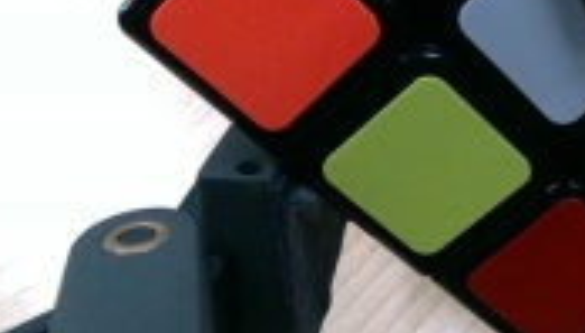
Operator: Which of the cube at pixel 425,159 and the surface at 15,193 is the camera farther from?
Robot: the surface at 15,193
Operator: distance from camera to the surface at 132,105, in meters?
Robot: 0.301 m
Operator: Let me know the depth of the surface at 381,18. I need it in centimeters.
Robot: 7.9 cm
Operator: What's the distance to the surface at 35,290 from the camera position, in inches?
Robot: 9.5 in
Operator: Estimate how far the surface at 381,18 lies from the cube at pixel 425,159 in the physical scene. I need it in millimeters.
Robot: 18 mm
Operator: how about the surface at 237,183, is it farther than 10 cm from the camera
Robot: no
